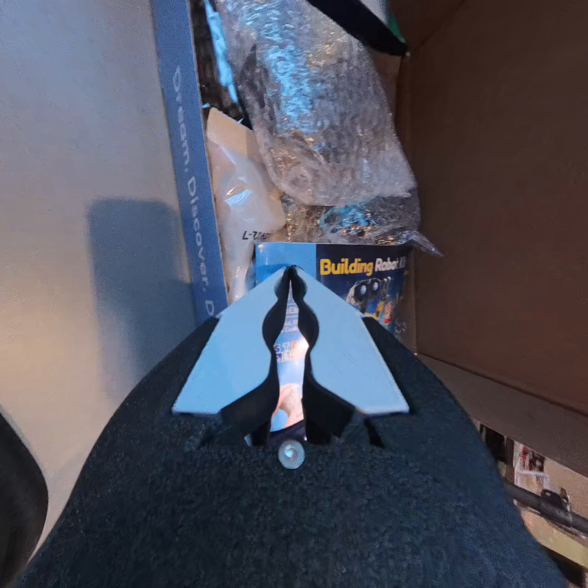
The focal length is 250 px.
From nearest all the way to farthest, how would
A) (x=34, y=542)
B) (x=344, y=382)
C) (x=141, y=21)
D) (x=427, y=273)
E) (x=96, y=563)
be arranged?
(x=96, y=563), (x=344, y=382), (x=34, y=542), (x=141, y=21), (x=427, y=273)

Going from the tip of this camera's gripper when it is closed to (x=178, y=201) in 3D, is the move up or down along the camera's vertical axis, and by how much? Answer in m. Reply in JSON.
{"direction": "up", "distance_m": 0.050}

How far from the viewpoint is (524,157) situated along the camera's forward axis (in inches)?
6.64

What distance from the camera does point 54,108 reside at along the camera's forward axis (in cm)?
13.1

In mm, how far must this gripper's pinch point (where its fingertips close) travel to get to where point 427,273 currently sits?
161

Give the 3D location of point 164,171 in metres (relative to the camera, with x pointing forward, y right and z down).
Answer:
(0.164, -0.086, -0.082)

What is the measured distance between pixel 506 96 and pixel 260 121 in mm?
179

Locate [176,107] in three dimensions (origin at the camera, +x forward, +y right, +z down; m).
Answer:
(0.146, -0.069, -0.110)

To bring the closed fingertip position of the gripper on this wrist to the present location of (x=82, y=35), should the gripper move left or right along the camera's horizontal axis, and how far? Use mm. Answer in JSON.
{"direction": "left", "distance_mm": 117}

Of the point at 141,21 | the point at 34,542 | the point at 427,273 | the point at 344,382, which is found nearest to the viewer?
the point at 344,382

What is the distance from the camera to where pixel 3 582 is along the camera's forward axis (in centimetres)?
11.2

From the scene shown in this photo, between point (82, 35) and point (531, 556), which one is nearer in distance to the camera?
point (531, 556)

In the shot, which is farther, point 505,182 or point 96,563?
point 505,182

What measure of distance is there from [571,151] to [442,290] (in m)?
0.120

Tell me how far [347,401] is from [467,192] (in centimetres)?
22.0

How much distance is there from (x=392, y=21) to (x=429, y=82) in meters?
0.059

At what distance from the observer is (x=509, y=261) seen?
0.182m

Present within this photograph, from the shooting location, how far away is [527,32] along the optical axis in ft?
0.530

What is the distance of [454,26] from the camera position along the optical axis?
0.201m

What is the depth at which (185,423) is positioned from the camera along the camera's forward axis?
61mm

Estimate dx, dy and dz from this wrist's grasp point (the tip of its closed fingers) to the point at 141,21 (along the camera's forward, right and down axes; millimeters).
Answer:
(1, -95, -155)

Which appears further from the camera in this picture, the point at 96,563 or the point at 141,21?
the point at 141,21

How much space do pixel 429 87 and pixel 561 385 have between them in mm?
262

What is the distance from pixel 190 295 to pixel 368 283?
13.5 centimetres

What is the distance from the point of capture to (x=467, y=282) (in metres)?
0.211

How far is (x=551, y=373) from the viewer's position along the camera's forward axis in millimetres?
166

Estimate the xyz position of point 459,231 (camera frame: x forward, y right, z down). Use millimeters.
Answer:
(213, 143, -54)
